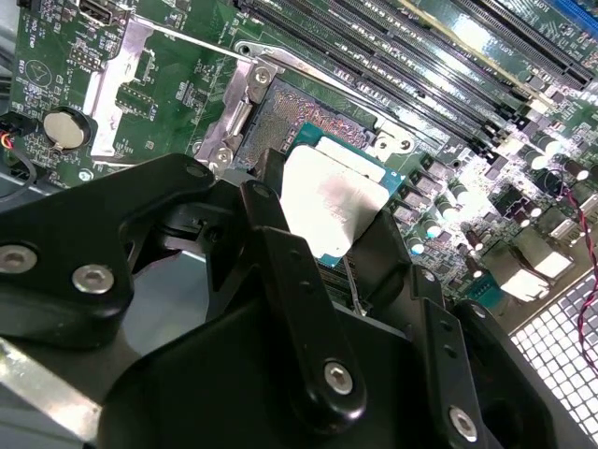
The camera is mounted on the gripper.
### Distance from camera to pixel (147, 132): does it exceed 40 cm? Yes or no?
No.

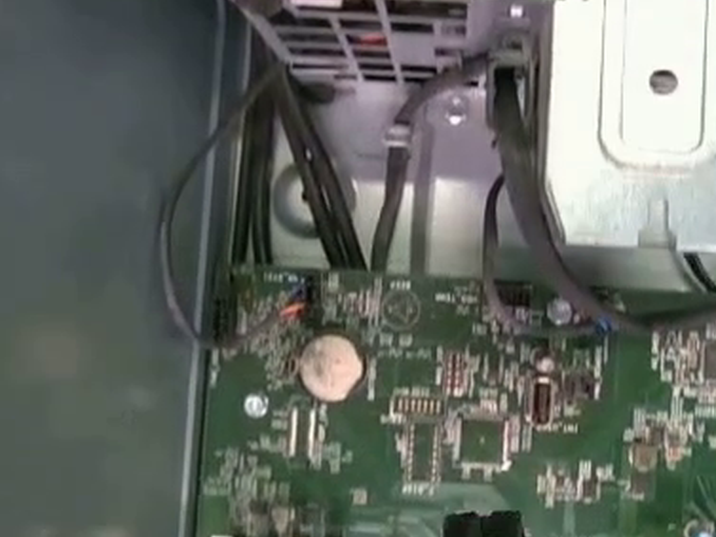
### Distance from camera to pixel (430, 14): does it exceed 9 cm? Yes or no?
Yes.

